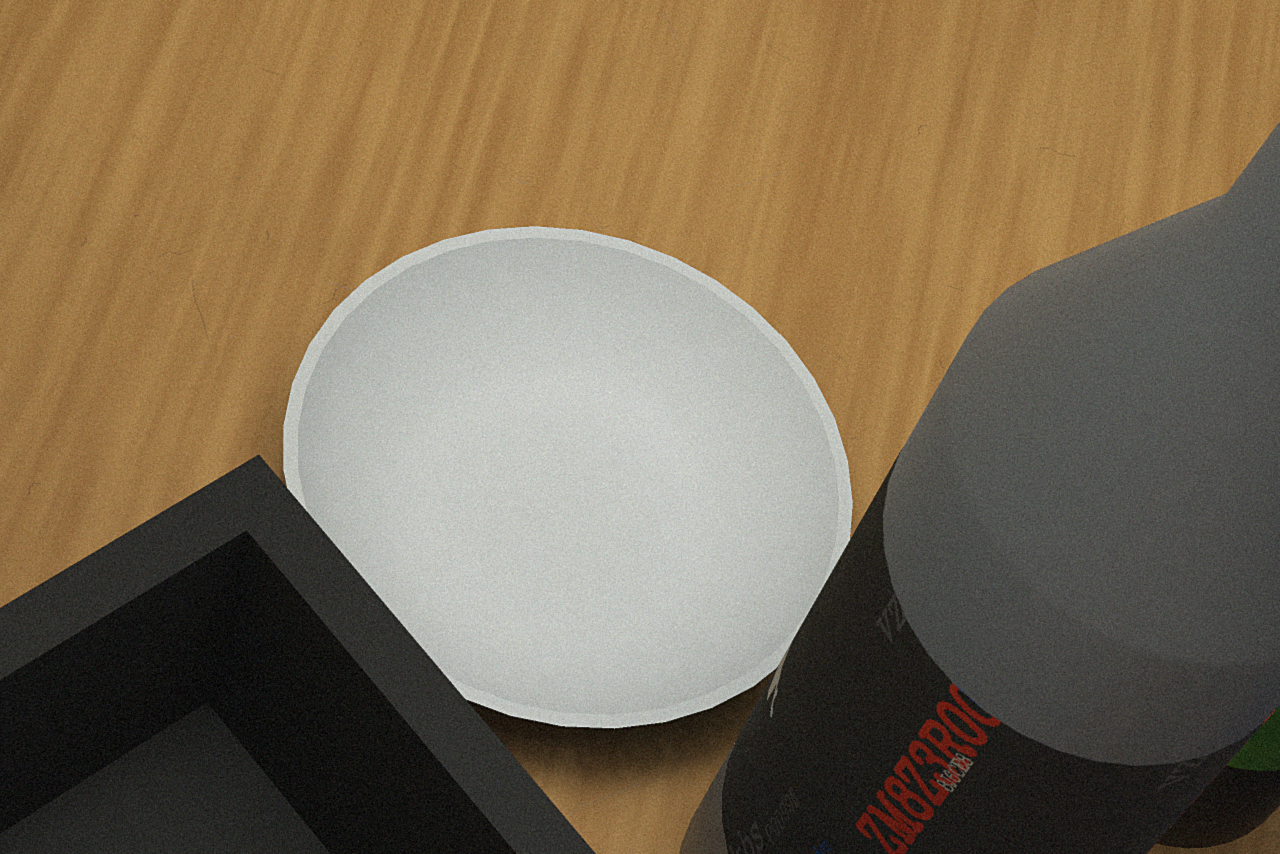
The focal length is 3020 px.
> What depth does the camera see the bowl at x=572, y=472 at? No need to be exact. Reply in plain English.
It's about 67 cm away.
> In three-dimensional space, how far apart are the bowl at x=572, y=472 and the point at x=949, y=584? No need to be exact. Reply in plain English.
About 20 cm apart.
> how far away is the point at x=605, y=584 from the camera in this shot
No need to be exact. Reply in plain English.
I'd estimate 66 cm.
> From where the camera is, is the point at x=837, y=650 the more distant one compared to the point at x=1203, y=53?
no
